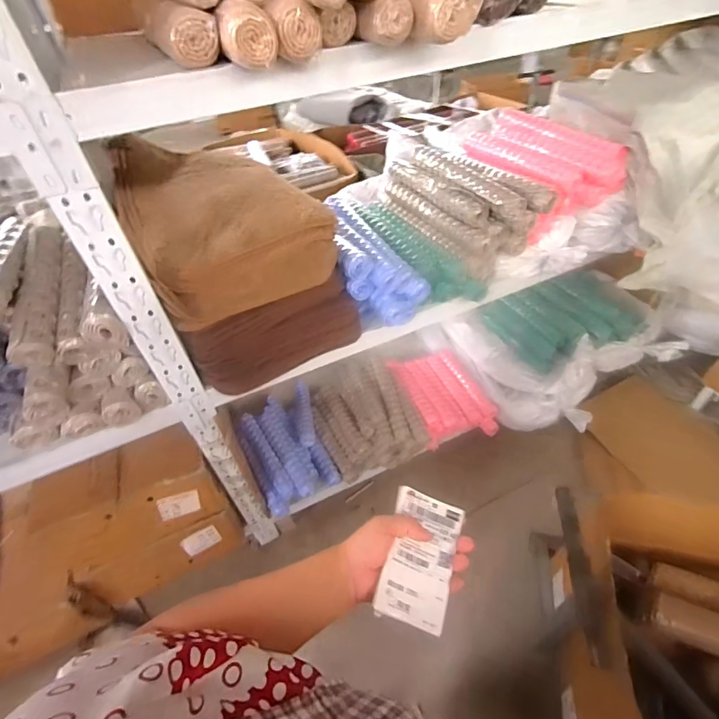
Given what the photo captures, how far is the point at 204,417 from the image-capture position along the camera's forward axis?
101.9cm

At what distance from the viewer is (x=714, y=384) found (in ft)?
6.421

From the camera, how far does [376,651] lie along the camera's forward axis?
1.476m

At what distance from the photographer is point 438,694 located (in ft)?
4.336

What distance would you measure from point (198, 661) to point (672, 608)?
125.9 centimetres

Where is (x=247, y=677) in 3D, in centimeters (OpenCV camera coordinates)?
(-7.3, 20.7, 27.0)

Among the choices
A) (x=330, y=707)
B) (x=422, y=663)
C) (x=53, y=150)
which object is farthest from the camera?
(x=422, y=663)

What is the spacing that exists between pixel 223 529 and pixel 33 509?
505mm

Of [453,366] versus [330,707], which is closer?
[330,707]

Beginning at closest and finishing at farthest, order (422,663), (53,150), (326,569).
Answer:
1. (326,569)
2. (53,150)
3. (422,663)

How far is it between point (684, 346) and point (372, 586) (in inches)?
76.18

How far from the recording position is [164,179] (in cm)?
104.0

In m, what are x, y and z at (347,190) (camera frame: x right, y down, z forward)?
(-0.046, -0.656, 1.611)

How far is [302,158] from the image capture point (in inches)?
96.11

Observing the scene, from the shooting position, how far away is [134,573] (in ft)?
4.072

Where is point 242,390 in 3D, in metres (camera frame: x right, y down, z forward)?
(-0.289, 0.078, 1.026)

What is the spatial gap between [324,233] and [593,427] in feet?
5.797

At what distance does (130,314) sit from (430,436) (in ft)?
3.764

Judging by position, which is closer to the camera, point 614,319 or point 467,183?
point 467,183

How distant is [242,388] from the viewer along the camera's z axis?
101.9 cm

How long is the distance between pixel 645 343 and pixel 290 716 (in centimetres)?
198.1

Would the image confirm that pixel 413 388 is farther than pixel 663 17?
Yes

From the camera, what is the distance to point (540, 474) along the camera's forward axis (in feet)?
5.746
